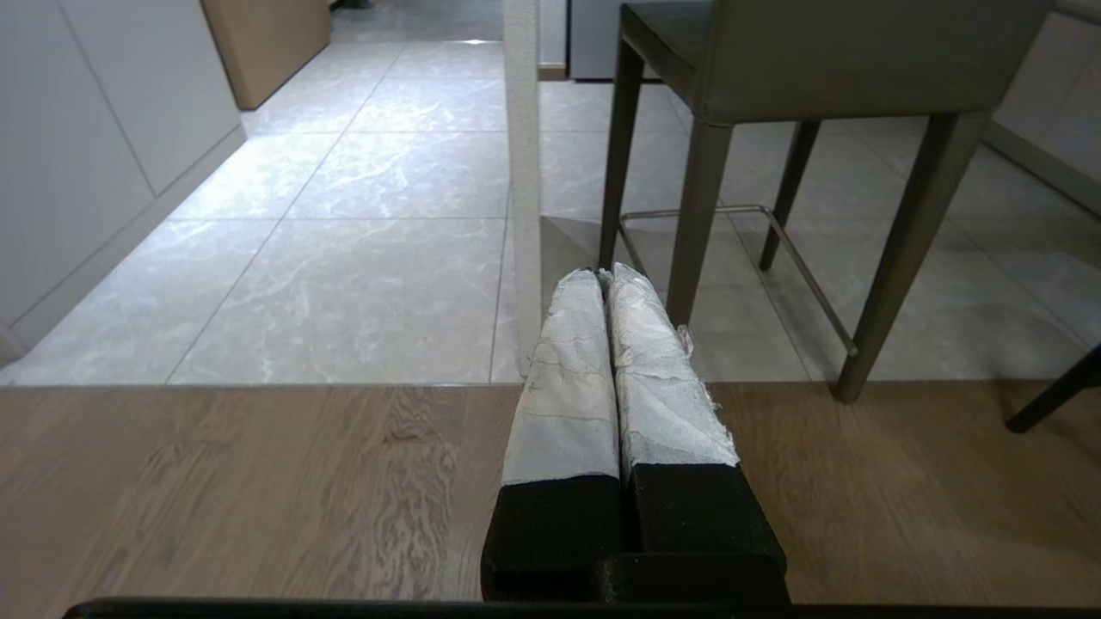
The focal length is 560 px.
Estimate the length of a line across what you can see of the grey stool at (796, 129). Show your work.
Real size: about 57.6 cm
Opposite edges: (619, 42), (948, 204)
Apparent size = sqrt((948 - 619)^2 + (204 - 42)^2) = 367 px
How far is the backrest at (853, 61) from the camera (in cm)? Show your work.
Real size: about 37.5 cm
Opposite edges: (704, 61), (1021, 61)
Apparent size = 1021 - 704 = 317 px
Distance from the camera = focal length * real size / apparent size = 560 * 37.5 / 317 = 66.2 cm
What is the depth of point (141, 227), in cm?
144.6
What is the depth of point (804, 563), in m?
0.807
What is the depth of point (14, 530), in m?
0.838
